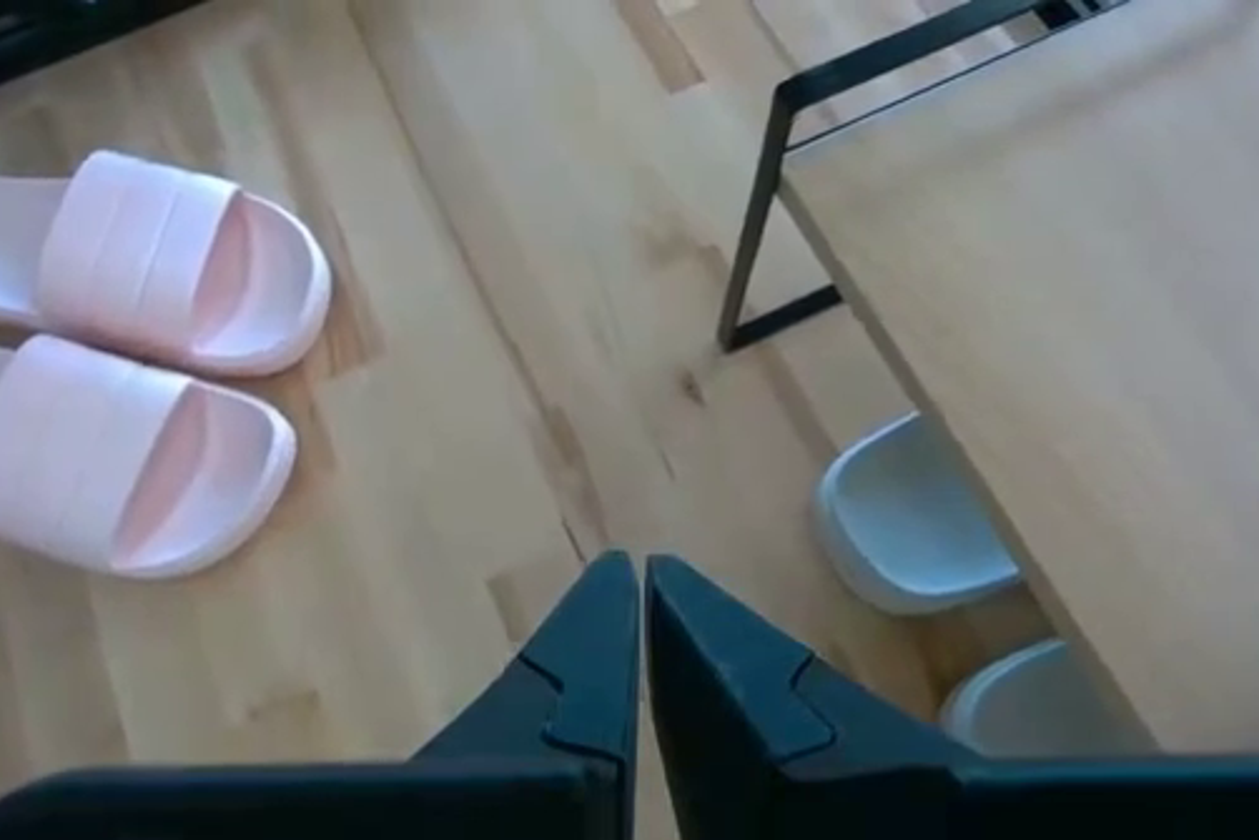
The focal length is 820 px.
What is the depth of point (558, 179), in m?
0.447
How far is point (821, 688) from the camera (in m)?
0.069
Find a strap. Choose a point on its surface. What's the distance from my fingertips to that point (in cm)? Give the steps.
Where the fingertips would meet: at (659, 588), depth ≈ 10.9 cm
Strap: at (79, 404), depth ≈ 36.0 cm
Ahead = object depth − fingertip depth = 36.0 − 10.9 = 25.1 cm
Right of the fingertips ≈ -23.3 cm
Down from the fingertips ≈ -3.8 cm
Total distance = √(ahead² + right² + down²) = √(25.1² + (-23.3)² + (-3.8)²) = 34.5 cm
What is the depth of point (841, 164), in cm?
26.6
